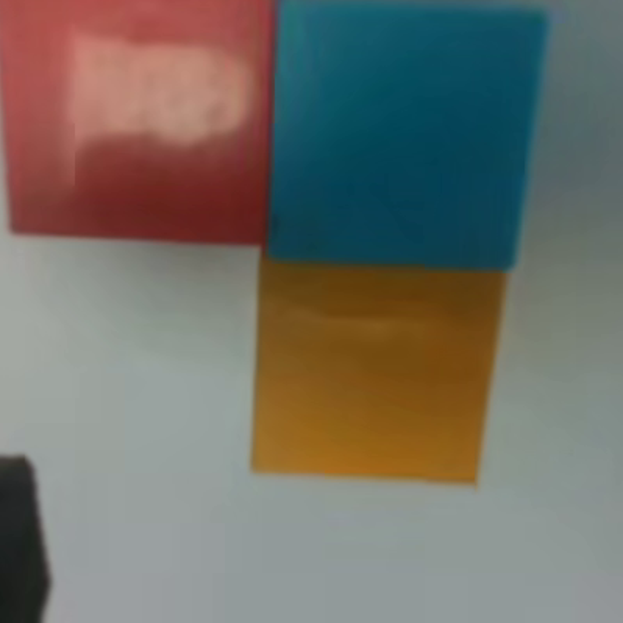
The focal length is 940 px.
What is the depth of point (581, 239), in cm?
18.7
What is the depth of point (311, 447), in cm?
16.1
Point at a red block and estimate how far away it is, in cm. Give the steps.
Position in the image: (139, 100)
Edges: (1, 98), (267, 111)
Span in pixels = sqrt((267 - 1)^2 + (111 - 98)^2) = 266 px
True span ≈ 4.0 cm
Depth = focal length * true span / span in pixels = 940 * 4.0 / 266 = 14.1 cm
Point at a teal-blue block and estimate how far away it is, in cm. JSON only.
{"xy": [402, 131], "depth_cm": 13.9}
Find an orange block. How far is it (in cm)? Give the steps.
Position in the image: (370, 366)
Edges: (256, 364), (491, 379)
Span in pixels = sqrt((491 - 256)^2 + (379 - 364)^2) = 235 px
True span ≈ 3.9 cm
Depth = focal length * true span / span in pixels = 940 * 3.9 / 235 = 15.6 cm
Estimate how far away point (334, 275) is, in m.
0.15
